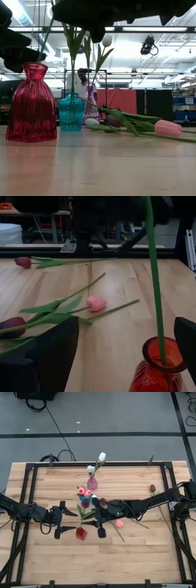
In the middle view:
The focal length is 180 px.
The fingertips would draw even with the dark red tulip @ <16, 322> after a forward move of 16.7 centimetres.
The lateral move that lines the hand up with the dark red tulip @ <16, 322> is 17.6 centimetres to the left.
